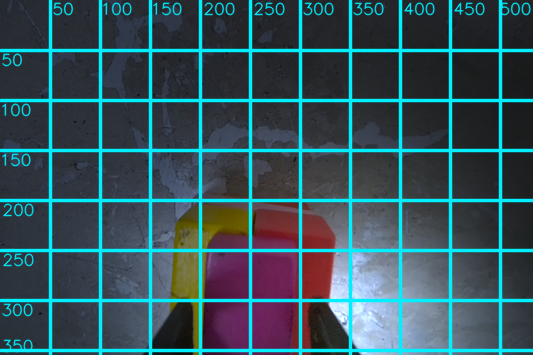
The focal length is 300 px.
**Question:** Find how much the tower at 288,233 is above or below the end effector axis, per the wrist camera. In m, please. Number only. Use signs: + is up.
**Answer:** 0.014

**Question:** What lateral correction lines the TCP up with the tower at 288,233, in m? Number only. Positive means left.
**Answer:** -0.015

